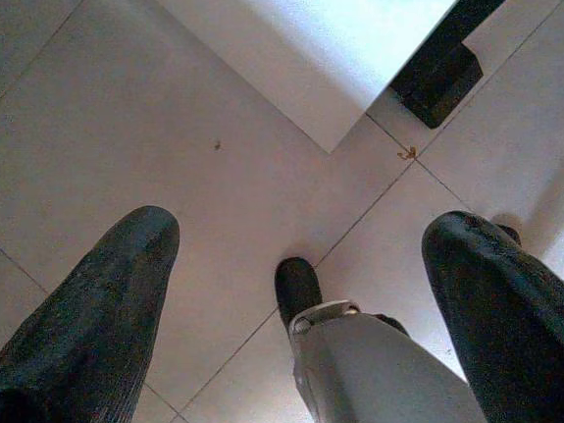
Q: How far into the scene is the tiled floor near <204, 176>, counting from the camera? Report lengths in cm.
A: 62.9 cm
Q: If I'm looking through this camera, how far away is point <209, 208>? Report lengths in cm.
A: 63.0 cm
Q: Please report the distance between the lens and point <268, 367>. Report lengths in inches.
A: 24.6 in
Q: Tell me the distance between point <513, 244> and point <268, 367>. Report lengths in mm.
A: 595 mm
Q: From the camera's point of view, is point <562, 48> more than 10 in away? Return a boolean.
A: true
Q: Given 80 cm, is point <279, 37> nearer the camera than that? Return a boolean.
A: true
